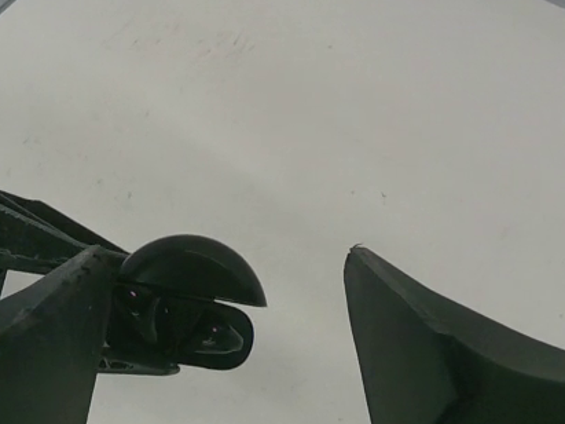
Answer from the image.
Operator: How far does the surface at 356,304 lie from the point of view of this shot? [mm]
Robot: The depth is 142 millimeters.
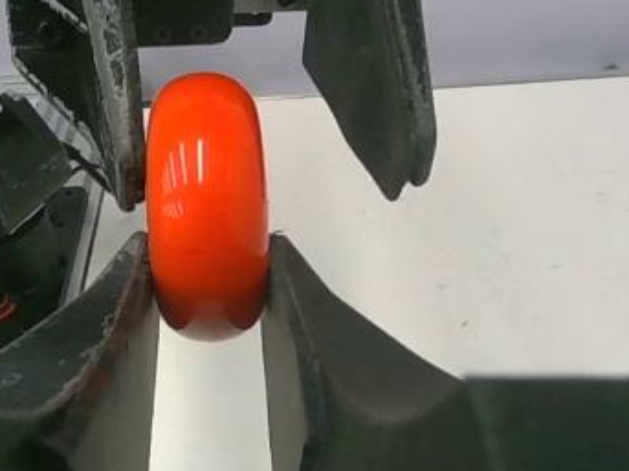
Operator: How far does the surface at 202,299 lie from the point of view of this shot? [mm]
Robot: The depth is 114 millimeters.
